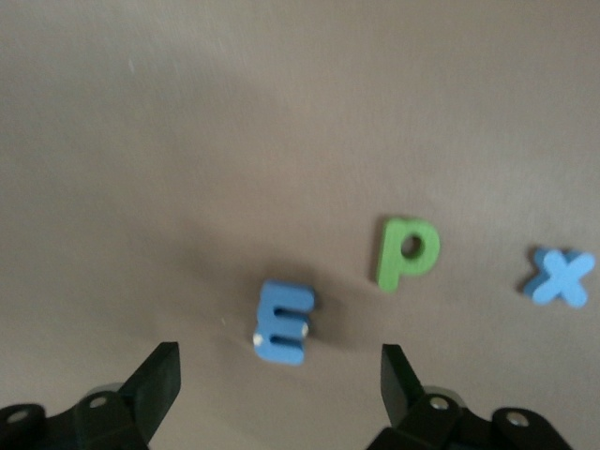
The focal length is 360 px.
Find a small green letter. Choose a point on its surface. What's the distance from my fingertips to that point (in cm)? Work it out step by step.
Where the fingertips would meet: pixel (280, 366), depth ~ 16.4 cm
Small green letter: pixel (395, 264), depth ~ 15.7 cm
Forward = object depth - fingertip depth = 15.7 - 16.4 = -0.7 cm
Right of the fingertips ~ 5.0 cm
Down from the fingertips ~ -4.7 cm
Straight-line distance = sqrt(forward**2 + right**2 + down**2) = sqrt((-0.7)**2 + 5.0**2 + (-4.7)**2) = 6.9 cm
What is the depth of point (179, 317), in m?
0.169
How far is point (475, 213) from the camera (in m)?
0.157
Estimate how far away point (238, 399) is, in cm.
17.9
